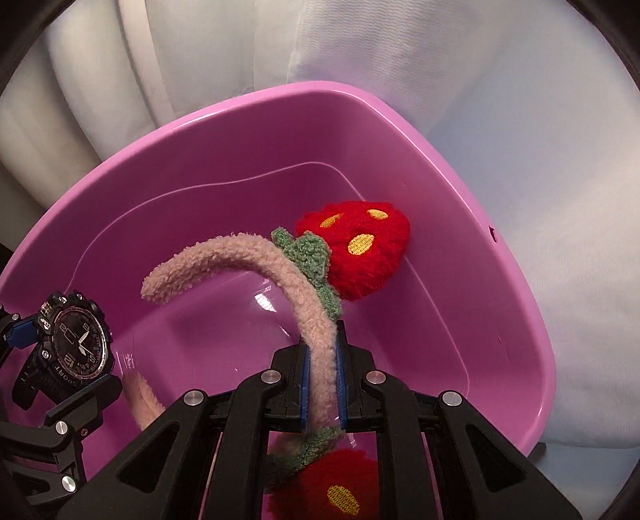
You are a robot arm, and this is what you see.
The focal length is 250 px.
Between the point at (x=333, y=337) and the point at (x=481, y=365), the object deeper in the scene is the point at (x=481, y=365).
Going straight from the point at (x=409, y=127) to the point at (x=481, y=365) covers 15 cm.
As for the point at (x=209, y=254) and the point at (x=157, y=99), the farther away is the point at (x=157, y=99).
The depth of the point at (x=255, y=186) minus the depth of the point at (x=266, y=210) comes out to -3 cm.
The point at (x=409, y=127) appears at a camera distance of 12 cm.
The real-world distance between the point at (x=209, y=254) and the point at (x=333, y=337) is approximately 8 cm.
